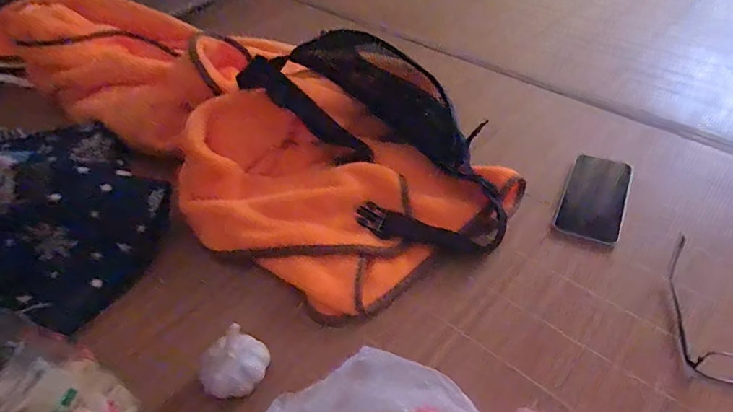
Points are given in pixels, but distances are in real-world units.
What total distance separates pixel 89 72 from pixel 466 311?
704mm

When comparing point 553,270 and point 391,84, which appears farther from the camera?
point 391,84

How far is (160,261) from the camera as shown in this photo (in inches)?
20.77

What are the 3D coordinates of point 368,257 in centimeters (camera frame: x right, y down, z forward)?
(0.4, 5.5, 47.3)

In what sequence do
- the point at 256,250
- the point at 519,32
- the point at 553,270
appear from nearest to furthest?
the point at 553,270 < the point at 256,250 < the point at 519,32

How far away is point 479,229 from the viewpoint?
0.490 metres

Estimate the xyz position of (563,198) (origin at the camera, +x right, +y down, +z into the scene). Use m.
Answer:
(0.243, -0.010, 0.527)

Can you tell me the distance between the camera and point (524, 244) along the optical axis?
0.481m

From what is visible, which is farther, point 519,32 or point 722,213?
point 519,32

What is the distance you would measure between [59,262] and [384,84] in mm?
429

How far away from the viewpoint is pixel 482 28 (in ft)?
2.946

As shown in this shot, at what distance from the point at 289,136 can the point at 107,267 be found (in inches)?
9.82

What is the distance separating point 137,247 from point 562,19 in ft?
2.807

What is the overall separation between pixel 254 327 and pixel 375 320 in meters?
0.119

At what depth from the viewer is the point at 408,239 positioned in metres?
0.487

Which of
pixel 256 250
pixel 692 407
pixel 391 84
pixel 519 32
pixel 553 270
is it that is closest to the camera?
pixel 692 407

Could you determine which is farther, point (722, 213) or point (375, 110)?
point (375, 110)

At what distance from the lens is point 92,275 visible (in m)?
0.516

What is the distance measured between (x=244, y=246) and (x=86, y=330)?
0.170 metres

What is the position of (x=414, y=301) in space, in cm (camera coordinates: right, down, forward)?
(5.0, 9.6, 44.3)

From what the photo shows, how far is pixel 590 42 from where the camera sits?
81.5cm

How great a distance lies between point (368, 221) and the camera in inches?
19.50

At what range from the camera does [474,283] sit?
449 millimetres
